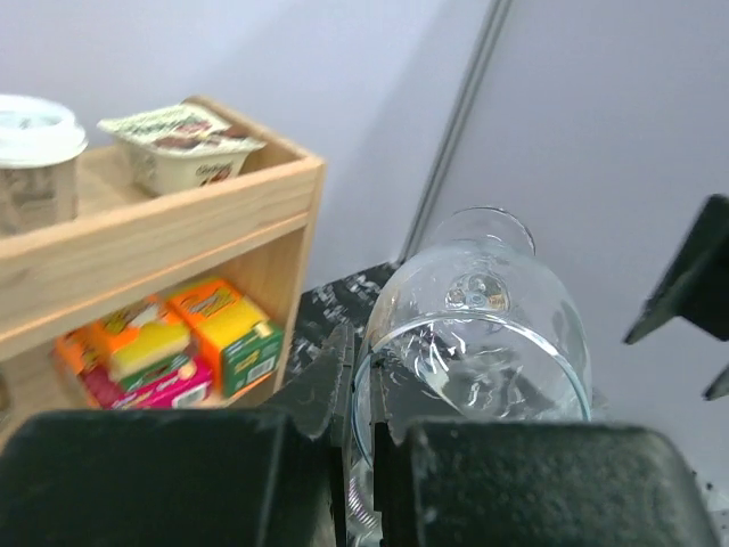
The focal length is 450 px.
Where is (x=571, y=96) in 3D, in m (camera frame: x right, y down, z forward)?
(0.388, -0.343, 0.833)

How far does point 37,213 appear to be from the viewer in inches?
11.73

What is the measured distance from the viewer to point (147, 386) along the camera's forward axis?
43.4 centimetres

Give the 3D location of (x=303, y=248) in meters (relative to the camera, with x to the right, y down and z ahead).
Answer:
(-0.064, -0.029, 0.458)

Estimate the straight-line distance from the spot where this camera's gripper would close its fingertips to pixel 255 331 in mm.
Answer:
368

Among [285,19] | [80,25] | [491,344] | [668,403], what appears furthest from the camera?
[668,403]

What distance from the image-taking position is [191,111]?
0.443 m

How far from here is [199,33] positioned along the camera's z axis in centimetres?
53.2

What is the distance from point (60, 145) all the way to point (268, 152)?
0.177 metres

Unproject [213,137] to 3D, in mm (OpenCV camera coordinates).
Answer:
(-143, -131, 413)

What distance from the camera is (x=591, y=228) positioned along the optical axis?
0.875 meters

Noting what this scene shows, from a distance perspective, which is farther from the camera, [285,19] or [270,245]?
[285,19]

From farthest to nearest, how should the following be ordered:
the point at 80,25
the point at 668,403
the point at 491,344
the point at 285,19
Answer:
1. the point at 668,403
2. the point at 285,19
3. the point at 80,25
4. the point at 491,344

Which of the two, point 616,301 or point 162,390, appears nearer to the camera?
point 162,390

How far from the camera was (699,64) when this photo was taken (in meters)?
0.690

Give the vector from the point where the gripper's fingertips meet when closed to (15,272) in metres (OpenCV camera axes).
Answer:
(-0.183, -0.022, 0.083)

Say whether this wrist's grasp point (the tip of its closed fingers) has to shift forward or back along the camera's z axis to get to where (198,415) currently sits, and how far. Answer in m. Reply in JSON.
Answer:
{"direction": "back", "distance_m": 0.113}

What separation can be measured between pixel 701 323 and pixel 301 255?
14.02 inches

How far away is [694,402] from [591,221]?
0.391 m

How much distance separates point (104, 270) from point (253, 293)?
0.258 metres

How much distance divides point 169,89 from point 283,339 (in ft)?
1.110

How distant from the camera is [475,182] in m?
1.028

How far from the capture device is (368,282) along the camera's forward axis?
1.096 m

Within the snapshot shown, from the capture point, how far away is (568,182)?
0.880 metres

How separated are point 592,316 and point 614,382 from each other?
148 millimetres

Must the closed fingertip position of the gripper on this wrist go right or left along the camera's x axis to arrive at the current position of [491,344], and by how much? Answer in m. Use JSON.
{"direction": "right", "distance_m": 0.040}

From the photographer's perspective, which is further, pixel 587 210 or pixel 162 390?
pixel 587 210
